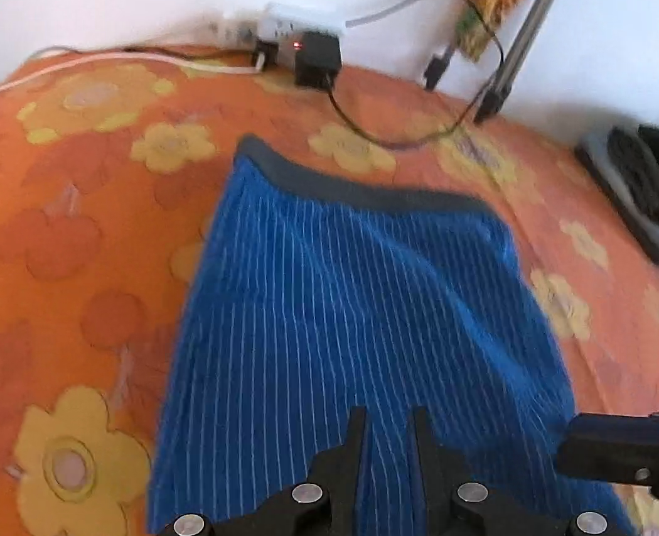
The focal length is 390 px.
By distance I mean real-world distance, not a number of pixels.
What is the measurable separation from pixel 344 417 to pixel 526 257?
0.676 feet

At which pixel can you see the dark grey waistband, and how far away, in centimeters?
[359,187], 24.5 centimeters

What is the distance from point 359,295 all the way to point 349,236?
39 millimetres

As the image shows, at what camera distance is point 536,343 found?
180mm

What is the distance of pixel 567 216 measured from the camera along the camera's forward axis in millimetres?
353

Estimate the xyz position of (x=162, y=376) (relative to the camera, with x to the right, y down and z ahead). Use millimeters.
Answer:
(-71, 43, 147)

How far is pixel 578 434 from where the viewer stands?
117 mm

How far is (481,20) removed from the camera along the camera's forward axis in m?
0.386

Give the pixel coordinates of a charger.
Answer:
(302,36)

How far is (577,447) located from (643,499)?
4.81 inches

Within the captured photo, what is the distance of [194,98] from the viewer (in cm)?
31.3

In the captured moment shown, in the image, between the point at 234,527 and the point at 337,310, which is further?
the point at 337,310

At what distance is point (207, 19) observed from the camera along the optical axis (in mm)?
398

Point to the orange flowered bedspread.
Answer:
(51, 278)

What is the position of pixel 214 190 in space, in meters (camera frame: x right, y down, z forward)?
(-0.073, -0.049, 0.232)

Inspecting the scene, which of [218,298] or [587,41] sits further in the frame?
[587,41]

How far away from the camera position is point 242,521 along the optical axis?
0.067m

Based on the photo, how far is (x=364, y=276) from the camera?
195 mm

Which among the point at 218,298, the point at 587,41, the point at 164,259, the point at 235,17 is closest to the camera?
the point at 218,298

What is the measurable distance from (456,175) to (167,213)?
241 millimetres
